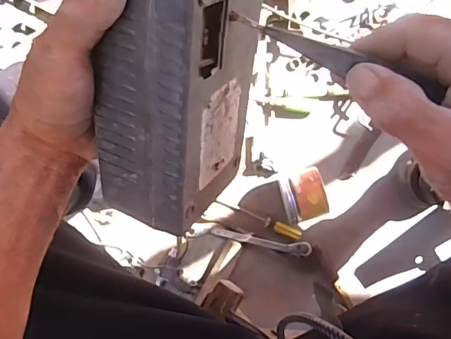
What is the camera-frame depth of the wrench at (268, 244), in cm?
78.9
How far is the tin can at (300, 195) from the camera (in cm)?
74.1
